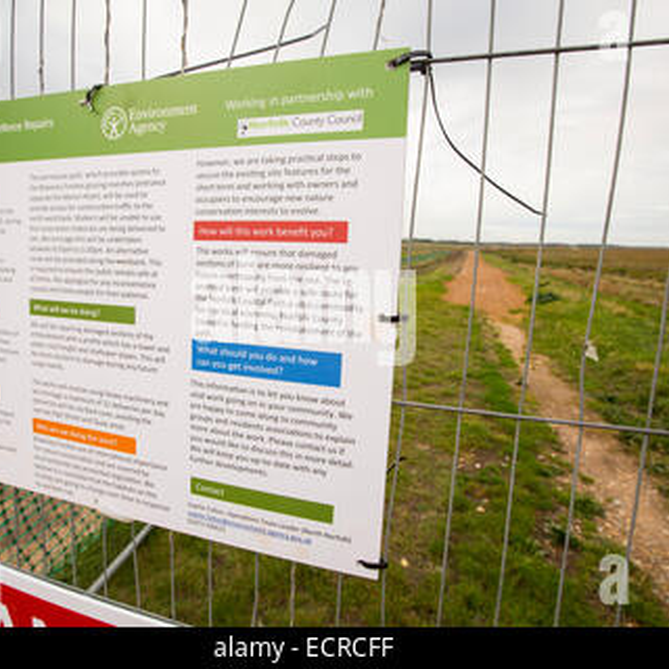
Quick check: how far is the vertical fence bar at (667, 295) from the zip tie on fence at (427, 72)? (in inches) roughly 10.2 in
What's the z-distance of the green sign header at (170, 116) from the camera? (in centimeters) Its depth is about 50.1 cm.
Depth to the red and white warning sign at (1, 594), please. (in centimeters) Roughly 56.9 cm from the viewpoint.
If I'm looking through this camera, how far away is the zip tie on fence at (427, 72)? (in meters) Maybe 0.451 m.
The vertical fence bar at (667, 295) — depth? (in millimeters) Looks like 412 mm.
